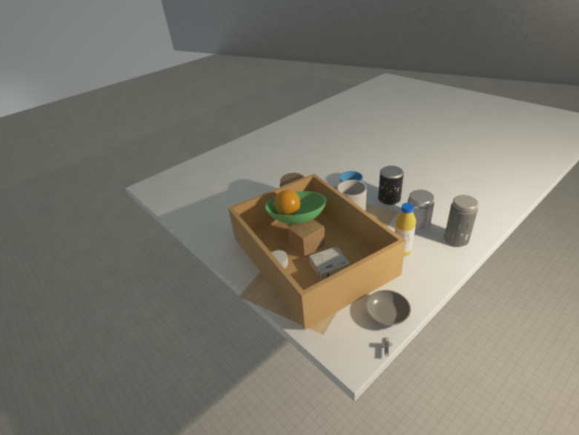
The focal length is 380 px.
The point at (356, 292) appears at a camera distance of 35.9 inches.
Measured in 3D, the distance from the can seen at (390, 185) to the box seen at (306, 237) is 13.6 inches.
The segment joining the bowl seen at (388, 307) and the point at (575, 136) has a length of 46.5 inches.
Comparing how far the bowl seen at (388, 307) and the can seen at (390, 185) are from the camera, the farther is the can.
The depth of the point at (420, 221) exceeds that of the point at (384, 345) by 11.0 inches.
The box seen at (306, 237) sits 40.4 inches from the camera.
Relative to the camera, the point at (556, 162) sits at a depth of 52.8 inches.
